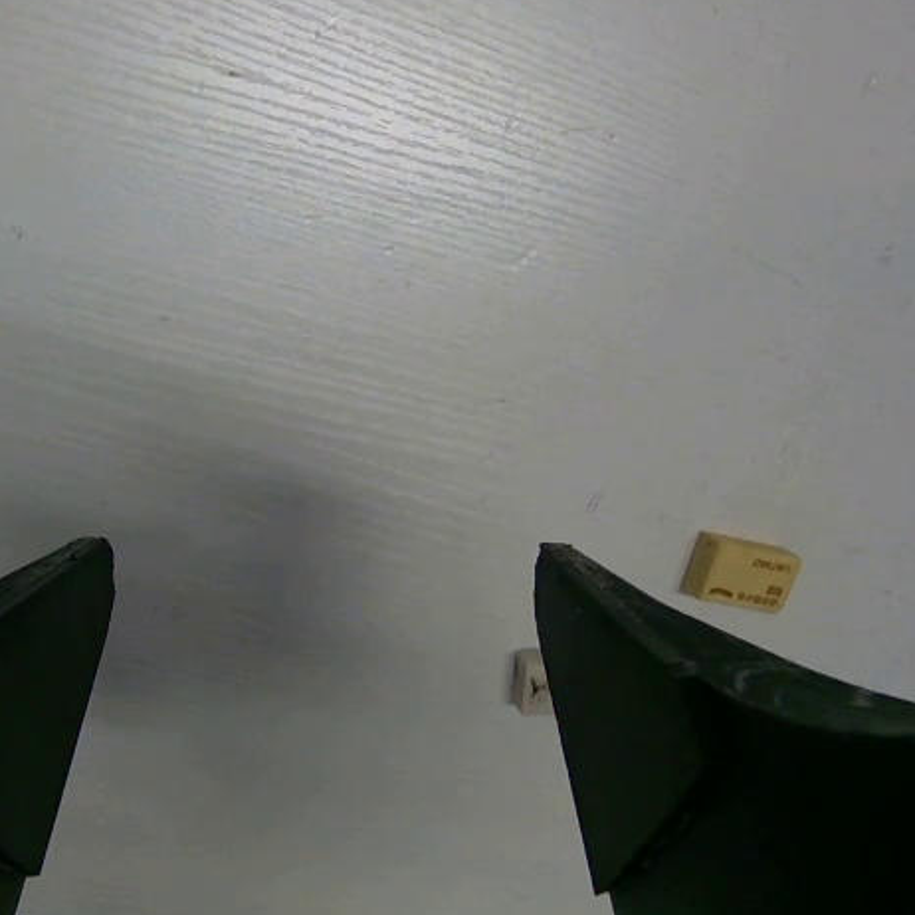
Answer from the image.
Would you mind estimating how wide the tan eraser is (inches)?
0.9
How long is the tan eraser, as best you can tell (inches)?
1.4
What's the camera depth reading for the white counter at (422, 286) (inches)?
9.3
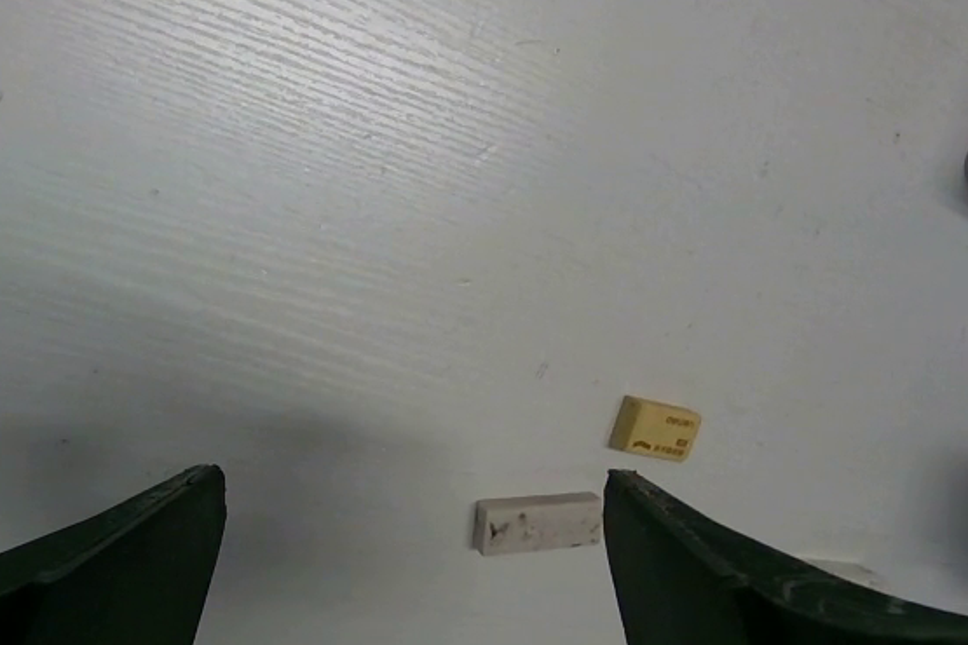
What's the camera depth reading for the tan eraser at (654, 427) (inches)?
11.0
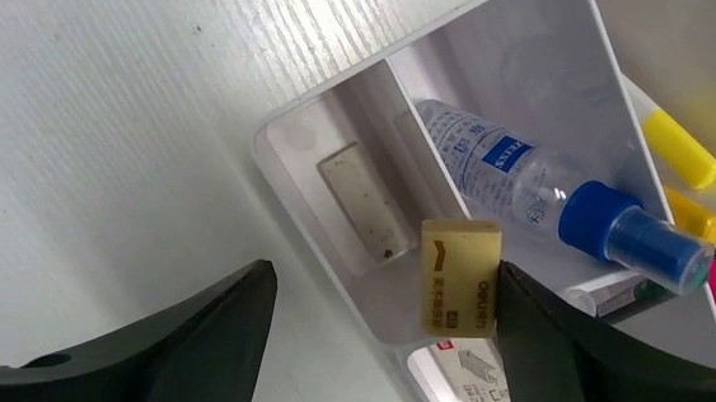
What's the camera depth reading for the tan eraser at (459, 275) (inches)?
5.6
